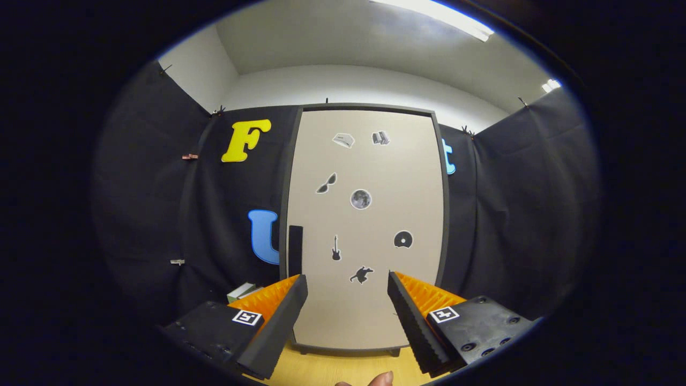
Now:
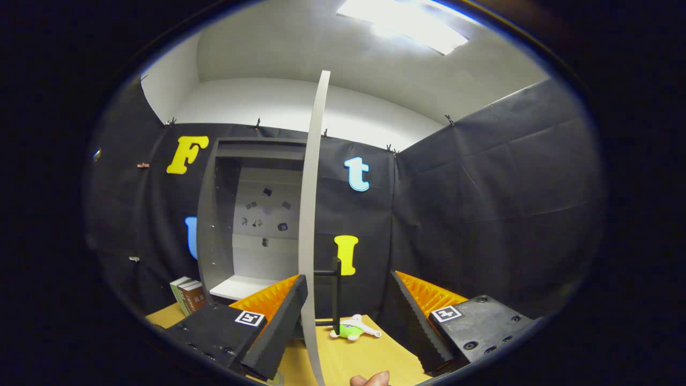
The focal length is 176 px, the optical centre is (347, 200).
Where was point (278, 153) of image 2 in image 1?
moved
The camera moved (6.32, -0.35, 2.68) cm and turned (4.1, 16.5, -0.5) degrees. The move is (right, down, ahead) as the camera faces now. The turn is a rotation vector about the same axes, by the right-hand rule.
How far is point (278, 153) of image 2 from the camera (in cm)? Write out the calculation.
In image 1: it moved, so can't triangulate
Depth by eye ≈ 27.6 cm
